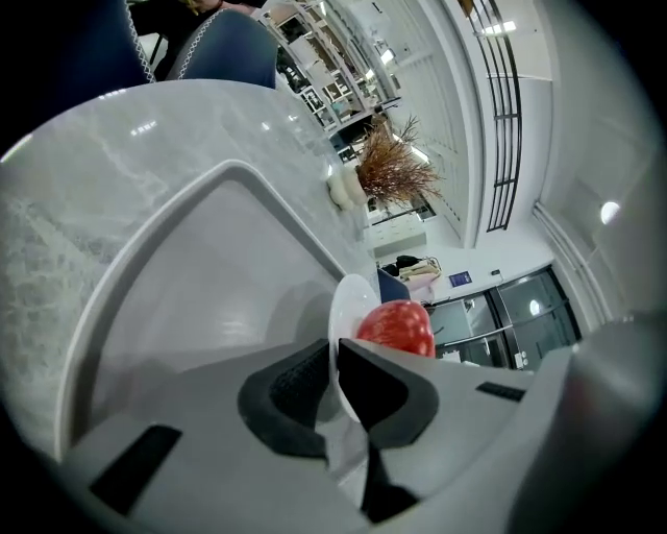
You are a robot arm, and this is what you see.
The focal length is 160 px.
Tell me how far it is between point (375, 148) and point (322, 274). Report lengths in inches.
About 11.6 inches
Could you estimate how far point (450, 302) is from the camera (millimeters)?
About 2915 millimeters
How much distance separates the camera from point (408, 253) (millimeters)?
About 3743 millimeters
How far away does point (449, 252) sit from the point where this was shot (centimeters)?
About 316.4 centimeters
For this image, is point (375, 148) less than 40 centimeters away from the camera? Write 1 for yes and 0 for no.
1
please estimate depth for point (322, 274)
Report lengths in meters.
About 0.201 meters
